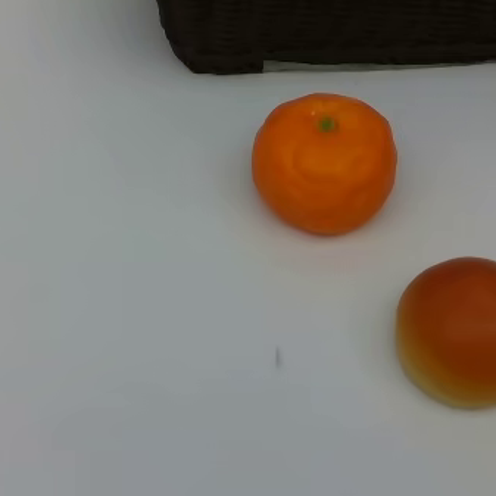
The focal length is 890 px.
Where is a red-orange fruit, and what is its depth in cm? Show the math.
Location: (476, 331)
Opposite edges: (473, 258), (473, 408)
Apparent span = 408 - 258 = 150 px
Physical span ≈ 6.3 cm
Depth = focal length * physical span / apparent span = 890 * 6.3 / 150 = 37.4 cm
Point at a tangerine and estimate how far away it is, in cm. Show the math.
Location: (326, 161)
Opposite edges: (252, 165), (396, 165)
Apparent span = 396 - 252 = 144 px
Physical span ≈ 6.8 cm
Depth = focal length * physical span / apparent span = 890 * 6.8 / 144 = 42.0 cm
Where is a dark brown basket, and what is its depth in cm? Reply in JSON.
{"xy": [377, 16], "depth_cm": 47.0}
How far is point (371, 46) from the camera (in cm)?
48.9
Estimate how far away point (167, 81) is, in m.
0.499
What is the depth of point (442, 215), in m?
0.445
